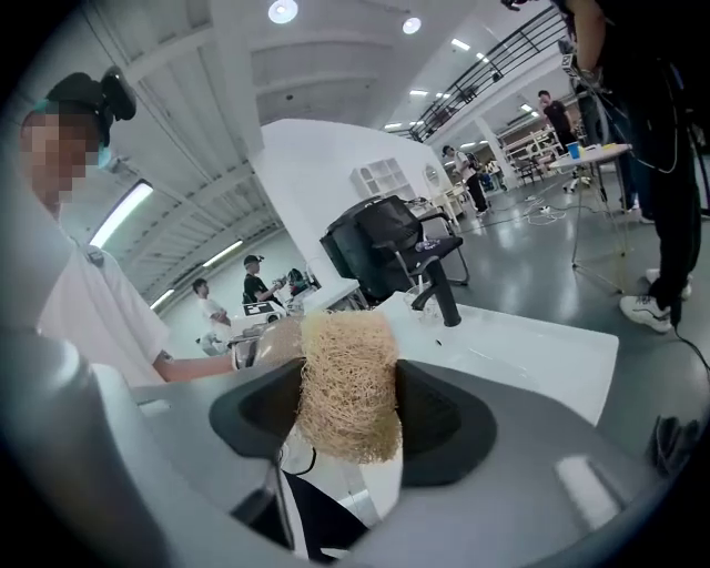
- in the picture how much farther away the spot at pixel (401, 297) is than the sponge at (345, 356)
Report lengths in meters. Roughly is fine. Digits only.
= 0.6
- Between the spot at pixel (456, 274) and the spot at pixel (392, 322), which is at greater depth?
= spot at pixel (456, 274)
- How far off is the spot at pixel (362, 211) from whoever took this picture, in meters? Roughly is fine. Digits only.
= 1.5
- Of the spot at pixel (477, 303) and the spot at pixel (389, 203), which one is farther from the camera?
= spot at pixel (389, 203)
